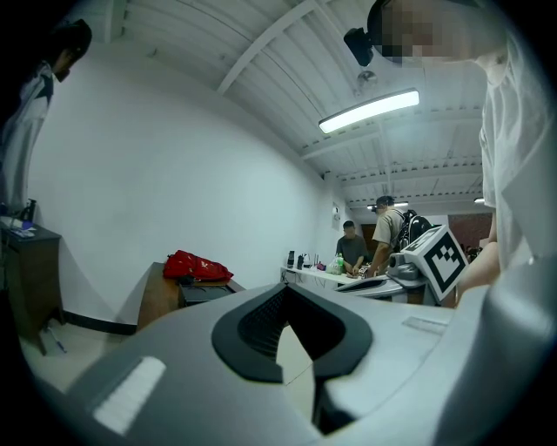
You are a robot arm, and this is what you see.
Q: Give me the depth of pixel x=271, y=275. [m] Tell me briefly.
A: That's 1.70 m.
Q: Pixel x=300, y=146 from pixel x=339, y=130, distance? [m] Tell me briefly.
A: That's roughly 0.77 m.
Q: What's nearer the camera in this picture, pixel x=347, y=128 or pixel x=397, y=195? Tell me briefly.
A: Closer: pixel x=347, y=128
